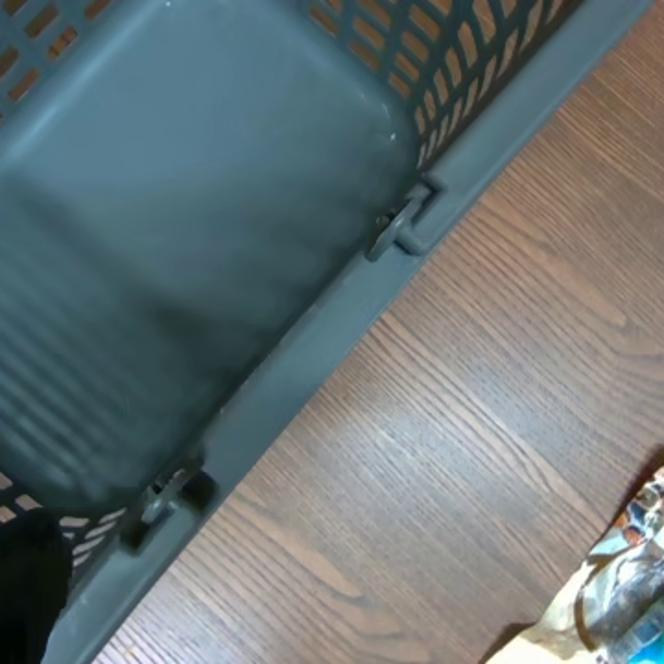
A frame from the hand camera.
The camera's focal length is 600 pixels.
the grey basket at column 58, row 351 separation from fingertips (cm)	35.8
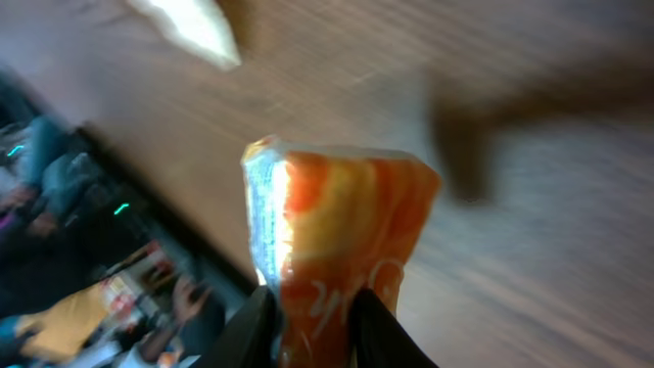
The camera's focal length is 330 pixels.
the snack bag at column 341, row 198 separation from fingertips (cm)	3.5
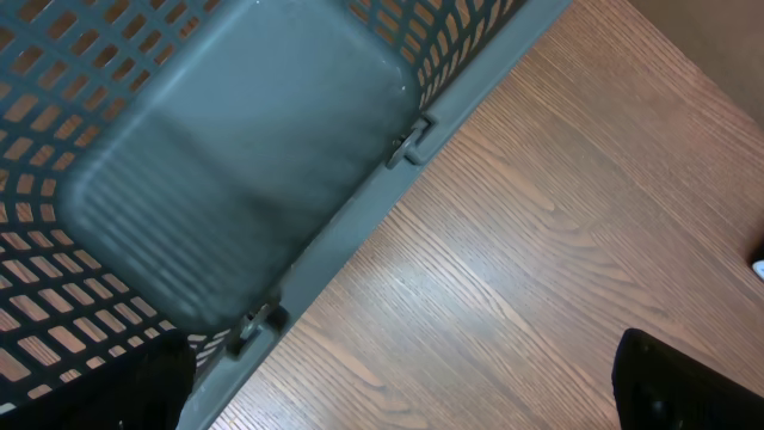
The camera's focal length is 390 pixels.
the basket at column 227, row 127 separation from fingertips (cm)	40.2
